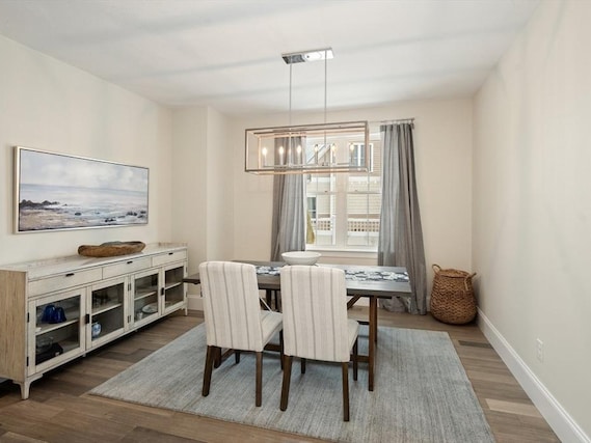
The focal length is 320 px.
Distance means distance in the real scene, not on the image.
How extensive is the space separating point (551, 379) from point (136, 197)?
413 centimetres

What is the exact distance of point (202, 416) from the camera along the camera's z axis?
203 centimetres

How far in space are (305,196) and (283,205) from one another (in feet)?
1.14

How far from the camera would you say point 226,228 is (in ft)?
15.3

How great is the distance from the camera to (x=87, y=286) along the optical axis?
2.70 meters

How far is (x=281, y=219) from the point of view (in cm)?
442

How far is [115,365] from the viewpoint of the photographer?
274 cm

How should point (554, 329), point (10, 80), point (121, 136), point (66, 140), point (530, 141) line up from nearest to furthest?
point (554, 329) < point (530, 141) < point (10, 80) < point (66, 140) < point (121, 136)

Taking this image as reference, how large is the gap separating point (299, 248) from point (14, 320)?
9.58 ft

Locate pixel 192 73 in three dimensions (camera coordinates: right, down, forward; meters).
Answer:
(-1.02, -1.49, 3.20)

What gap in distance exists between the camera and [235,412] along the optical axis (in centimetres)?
205

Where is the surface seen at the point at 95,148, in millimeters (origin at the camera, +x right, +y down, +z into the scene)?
(-2038, -742, 3305)

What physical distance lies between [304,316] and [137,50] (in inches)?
103

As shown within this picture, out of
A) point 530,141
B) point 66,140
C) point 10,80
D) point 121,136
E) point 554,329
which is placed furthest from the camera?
point 121,136

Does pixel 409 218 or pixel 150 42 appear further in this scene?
pixel 409 218

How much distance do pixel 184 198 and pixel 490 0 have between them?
3729 mm

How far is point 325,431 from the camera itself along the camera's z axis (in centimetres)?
186

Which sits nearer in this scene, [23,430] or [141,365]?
[23,430]

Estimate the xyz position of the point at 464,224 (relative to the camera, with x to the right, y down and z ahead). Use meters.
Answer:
(2.13, 0.04, 3.88)

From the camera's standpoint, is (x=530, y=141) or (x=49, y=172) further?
(x=49, y=172)

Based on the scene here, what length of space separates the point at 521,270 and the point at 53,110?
413 cm

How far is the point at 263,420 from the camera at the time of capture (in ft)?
6.43

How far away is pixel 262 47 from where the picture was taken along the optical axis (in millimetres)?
2657
